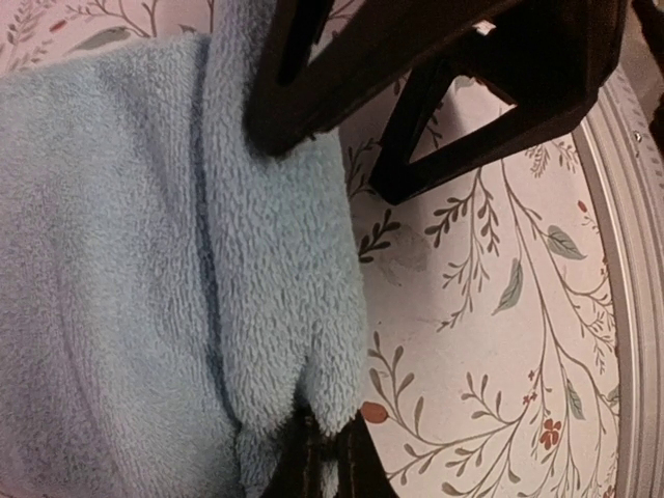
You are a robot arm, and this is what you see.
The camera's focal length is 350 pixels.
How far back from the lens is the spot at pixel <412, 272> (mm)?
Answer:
Approximately 128 millimeters.
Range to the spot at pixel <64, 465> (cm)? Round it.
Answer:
I'd say 8 centimeters.
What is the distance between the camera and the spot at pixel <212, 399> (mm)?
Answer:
Its depth is about 92 millimeters.
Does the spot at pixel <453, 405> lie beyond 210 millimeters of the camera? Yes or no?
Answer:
no
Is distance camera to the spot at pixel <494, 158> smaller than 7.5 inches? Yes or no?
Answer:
yes
